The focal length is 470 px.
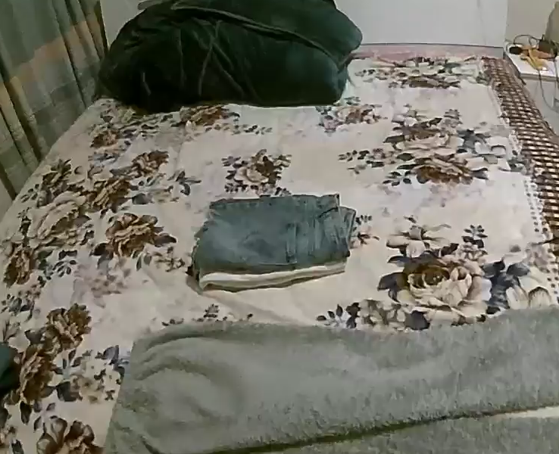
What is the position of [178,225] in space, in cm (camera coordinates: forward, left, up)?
(90.5, 19.8, 0.9)

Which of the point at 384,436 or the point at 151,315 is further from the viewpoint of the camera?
the point at 151,315

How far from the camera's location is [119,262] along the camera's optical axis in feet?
2.81

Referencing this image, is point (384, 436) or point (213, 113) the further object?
point (213, 113)

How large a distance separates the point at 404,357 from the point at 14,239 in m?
0.92

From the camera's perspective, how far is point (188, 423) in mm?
582

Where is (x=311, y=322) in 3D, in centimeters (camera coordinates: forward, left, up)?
(67.6, -4.6, -14.0)

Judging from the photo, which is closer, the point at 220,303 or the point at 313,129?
the point at 220,303

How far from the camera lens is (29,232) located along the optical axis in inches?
39.26

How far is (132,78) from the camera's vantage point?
130.6cm

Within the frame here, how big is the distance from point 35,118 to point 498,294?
4.628 ft

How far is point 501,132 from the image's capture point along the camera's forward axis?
3.346 ft

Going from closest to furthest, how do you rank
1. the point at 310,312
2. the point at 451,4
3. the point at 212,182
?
the point at 310,312, the point at 212,182, the point at 451,4

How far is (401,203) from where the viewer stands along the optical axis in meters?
0.85

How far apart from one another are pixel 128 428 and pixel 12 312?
1.359 ft

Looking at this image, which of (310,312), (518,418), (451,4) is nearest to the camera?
(518,418)

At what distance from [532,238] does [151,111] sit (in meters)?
1.06

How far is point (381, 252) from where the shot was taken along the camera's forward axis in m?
0.76

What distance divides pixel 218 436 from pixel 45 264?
572 millimetres

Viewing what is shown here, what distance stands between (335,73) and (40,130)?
0.94 meters

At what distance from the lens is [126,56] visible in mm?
1347

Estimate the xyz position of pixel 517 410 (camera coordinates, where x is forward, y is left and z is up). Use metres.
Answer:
(0.511, -0.303, -0.232)

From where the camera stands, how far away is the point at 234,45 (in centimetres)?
120.2
